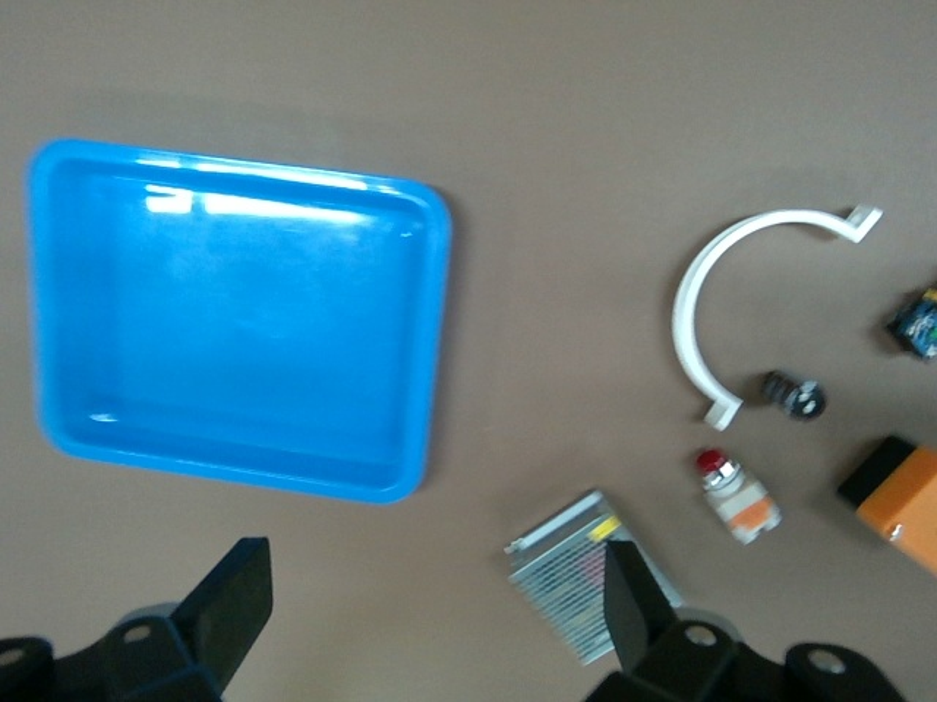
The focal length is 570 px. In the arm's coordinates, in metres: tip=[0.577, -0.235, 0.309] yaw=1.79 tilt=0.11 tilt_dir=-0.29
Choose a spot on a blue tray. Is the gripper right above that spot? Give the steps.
Blue tray: at (239, 313)
Spot straight below the gripper: (480, 362)
Offset right in the picture ≈ -0.204 m
Offset up in the picture ≈ 0.044 m
Picture right, in the arm's axes = (cos(yaw), sin(yaw)) = (cos(1.79), sin(1.79)) = (-0.217, 0.976)
Picture up, in the arm's axes = (-sin(yaw), cos(yaw)) = (-0.976, -0.217)
Move = offset right * picture right + offset up * picture up = -0.204 * (-0.217, 0.976) + 0.044 * (-0.976, -0.217) = (0.001, -0.209) m
Target = tip + move = (0.577, -0.235) + (0.001, -0.209) = (0.578, -0.444) m
Distance to move = sqrt(0.001^2 + (-0.209)^2) = 0.209 m
Lined up (within 0.02 m)? 0.209 >= 0.02, so no
